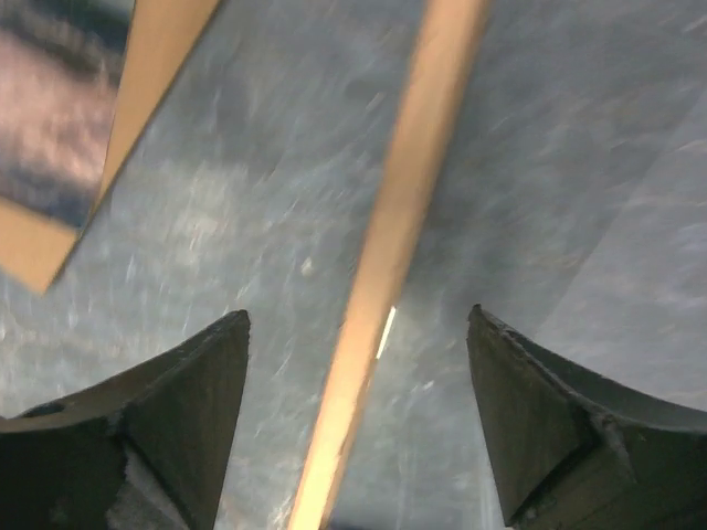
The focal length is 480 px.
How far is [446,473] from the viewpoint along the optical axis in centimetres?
24.0

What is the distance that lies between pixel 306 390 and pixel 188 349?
0.131 metres

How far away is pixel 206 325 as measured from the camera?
22.4cm

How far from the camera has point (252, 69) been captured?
0.183 metres

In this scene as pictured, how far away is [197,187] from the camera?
20.1 cm

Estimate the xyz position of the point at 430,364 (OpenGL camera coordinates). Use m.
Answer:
(0.036, -0.046, -0.219)

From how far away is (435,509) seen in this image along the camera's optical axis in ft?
0.816

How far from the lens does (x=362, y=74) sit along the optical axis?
17.9cm

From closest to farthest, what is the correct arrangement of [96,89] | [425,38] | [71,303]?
[425,38]
[96,89]
[71,303]

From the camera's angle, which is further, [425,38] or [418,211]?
[418,211]

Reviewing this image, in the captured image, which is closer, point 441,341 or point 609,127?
point 609,127

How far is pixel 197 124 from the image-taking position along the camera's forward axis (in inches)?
7.56

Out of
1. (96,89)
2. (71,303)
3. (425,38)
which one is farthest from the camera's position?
(71,303)

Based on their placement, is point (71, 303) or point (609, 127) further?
point (71, 303)

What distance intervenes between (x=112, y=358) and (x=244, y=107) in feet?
0.461

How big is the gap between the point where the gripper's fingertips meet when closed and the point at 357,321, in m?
0.045

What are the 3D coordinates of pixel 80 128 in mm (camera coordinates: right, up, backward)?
(-109, 55, -193)

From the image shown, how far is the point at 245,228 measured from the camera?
0.674 ft

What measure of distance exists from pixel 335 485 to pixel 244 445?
2.02 inches

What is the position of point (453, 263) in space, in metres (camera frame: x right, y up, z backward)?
(0.042, 0.001, -0.201)

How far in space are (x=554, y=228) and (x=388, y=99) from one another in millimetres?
84

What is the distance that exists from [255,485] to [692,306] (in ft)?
0.745

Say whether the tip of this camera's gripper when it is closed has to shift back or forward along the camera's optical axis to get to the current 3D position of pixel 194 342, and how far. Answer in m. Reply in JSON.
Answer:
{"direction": "back", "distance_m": 0.037}

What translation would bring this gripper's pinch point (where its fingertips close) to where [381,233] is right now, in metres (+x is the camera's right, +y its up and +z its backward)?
(0.010, 0.030, -0.042)

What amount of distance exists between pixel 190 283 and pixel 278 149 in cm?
7.4

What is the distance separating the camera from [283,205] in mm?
200

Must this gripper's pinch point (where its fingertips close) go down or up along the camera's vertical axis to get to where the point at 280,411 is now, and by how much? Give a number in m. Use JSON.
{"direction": "down", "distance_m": 0.055}
